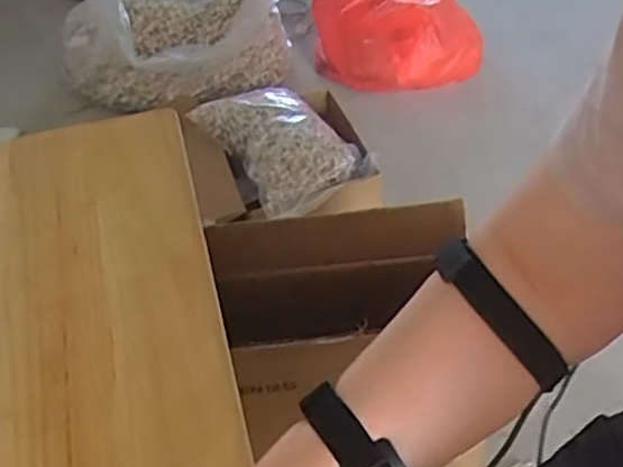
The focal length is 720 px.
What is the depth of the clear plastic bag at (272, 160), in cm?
139.4
